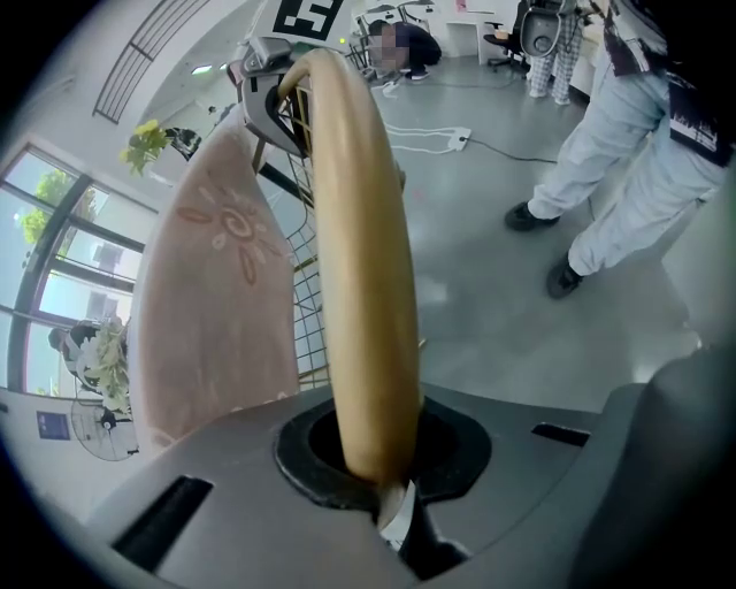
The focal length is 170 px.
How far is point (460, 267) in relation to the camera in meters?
0.75

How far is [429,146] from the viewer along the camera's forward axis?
925 mm

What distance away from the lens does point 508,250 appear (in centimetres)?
68.2

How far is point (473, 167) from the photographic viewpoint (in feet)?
2.67

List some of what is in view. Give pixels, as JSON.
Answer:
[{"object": "table", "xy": [212, 311]}]

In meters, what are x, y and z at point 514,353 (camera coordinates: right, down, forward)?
(0.595, 0.251, 0.593)

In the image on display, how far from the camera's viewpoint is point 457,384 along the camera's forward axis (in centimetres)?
64.9

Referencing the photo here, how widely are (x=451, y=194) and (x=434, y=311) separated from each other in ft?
2.10

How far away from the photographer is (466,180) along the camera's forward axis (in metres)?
0.82

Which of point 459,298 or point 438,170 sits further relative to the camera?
point 438,170

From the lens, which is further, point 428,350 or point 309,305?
point 309,305

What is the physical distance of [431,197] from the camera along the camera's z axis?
864 millimetres

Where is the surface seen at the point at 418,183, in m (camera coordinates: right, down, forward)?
(0.265, -0.651, 0.909)

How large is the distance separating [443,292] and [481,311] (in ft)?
0.60

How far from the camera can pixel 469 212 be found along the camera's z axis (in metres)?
0.78

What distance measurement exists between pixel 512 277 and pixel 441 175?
2.292 ft

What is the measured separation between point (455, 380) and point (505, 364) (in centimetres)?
22.2
